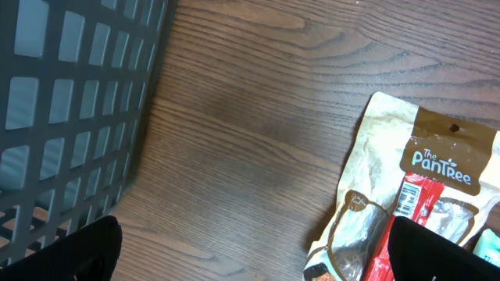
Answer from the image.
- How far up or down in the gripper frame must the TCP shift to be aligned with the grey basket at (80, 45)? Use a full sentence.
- In the eye-in-hand camera, the up/down gap between the gripper's aim and the grey basket is 5.9cm up.
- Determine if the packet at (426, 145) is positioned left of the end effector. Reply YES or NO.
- NO
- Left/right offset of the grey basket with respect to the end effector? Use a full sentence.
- The lateral shift required before the jaws line up with the grey basket is 9.3cm to the left.
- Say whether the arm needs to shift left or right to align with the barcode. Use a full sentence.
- In this image, the barcode sits on the gripper's right.
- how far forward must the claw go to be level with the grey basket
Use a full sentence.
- The approach depth from the fingertips to the grey basket is about 7.7cm.
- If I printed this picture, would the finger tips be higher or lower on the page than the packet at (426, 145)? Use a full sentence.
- The finger tips are lower in the picture.
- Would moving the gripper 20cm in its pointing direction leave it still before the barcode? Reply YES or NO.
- NO
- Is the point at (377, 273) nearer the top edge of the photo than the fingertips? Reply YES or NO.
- NO.
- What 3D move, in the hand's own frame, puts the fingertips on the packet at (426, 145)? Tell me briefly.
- Move the gripper 16.1cm to the right, 3.2cm down and 13.4cm forward.
